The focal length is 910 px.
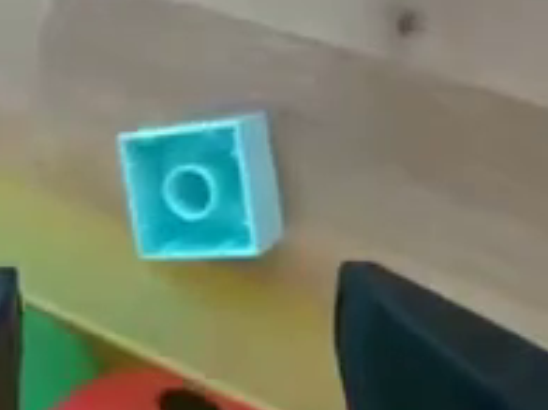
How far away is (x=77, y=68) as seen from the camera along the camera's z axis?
0.247m

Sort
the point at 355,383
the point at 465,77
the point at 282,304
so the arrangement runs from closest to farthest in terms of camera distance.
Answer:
1. the point at 355,383
2. the point at 465,77
3. the point at 282,304

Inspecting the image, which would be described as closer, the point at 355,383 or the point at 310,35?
the point at 355,383

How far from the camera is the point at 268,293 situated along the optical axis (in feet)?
0.784

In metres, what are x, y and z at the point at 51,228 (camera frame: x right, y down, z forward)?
(-0.059, 0.006, 0.237)

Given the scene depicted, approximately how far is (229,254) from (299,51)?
0.171 ft

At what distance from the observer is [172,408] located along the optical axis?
21.8 centimetres

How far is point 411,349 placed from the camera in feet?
0.292

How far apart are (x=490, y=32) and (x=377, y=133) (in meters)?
0.034

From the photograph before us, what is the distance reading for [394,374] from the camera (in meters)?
0.094

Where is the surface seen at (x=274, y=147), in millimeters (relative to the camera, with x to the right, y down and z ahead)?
(-1, -15, 233)

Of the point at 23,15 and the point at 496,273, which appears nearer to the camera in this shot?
the point at 496,273

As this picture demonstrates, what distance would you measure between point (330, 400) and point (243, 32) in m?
0.091

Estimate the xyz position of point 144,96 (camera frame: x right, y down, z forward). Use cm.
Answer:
(-3.5, -2.9, 24.2)

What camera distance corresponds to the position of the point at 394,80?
220 mm

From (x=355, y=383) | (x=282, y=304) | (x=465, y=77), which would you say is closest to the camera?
(x=355, y=383)

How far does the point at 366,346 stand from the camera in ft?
0.327

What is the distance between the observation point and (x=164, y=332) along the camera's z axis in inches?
7.88

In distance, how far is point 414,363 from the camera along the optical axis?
8.9 centimetres

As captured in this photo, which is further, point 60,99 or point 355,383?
point 60,99

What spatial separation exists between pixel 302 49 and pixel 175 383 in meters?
0.088

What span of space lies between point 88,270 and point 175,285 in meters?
0.023

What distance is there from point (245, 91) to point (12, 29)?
0.236 feet
